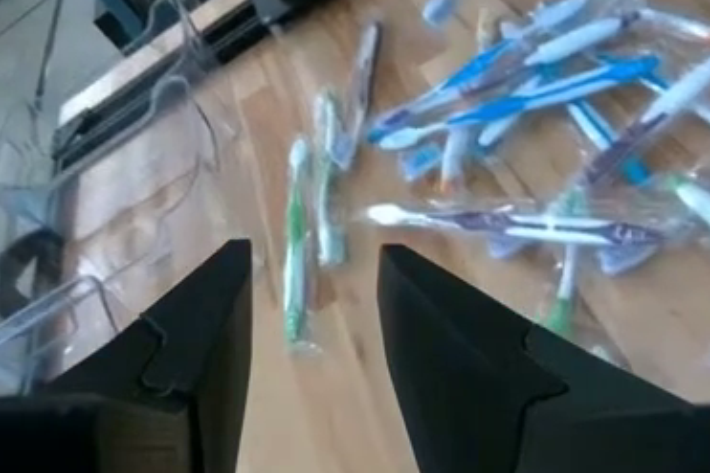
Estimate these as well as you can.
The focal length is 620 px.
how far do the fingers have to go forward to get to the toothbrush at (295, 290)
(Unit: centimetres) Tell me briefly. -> It's 29.3 centimetres.
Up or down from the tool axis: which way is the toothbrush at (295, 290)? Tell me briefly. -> It's down in the gripper's frame.
